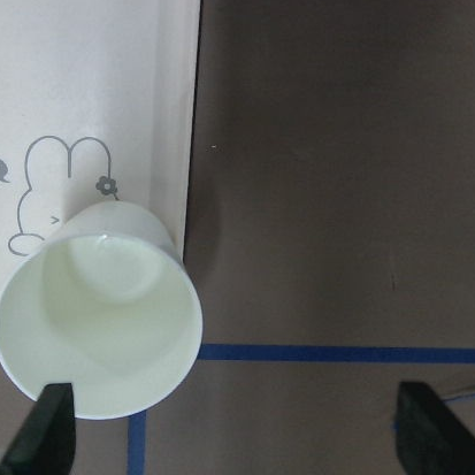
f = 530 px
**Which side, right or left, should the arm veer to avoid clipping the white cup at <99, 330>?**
right

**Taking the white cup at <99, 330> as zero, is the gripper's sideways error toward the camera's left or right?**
right

